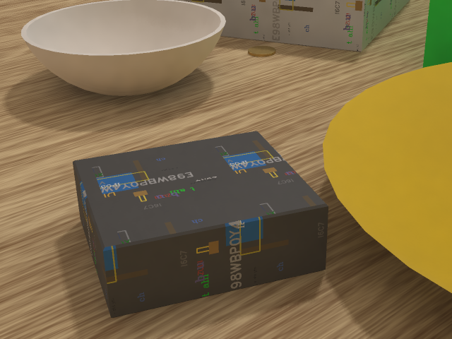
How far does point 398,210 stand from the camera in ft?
0.890

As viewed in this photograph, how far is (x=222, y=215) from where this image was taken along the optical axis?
0.246 metres

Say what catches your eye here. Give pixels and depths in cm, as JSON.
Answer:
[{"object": "coin", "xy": [261, 51], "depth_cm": 49.0}]

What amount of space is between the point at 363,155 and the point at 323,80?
0.145 metres

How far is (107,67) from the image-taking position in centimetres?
38.8

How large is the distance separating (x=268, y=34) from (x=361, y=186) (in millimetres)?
256

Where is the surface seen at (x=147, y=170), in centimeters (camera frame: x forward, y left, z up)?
(27.7, 3.0, 0.0)

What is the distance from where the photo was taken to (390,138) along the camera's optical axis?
329 mm

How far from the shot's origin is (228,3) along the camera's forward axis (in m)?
0.515

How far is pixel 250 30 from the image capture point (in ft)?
1.696

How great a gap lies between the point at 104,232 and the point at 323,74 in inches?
9.85

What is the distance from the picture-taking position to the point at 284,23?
1.652 ft

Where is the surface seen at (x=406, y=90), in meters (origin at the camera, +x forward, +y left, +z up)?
(0.365, -0.091, 0.040)

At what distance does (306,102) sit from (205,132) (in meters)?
0.068

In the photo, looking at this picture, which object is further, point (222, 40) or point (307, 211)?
point (222, 40)

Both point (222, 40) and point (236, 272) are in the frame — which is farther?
point (222, 40)

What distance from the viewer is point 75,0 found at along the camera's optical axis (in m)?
0.639

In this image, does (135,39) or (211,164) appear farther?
(135,39)
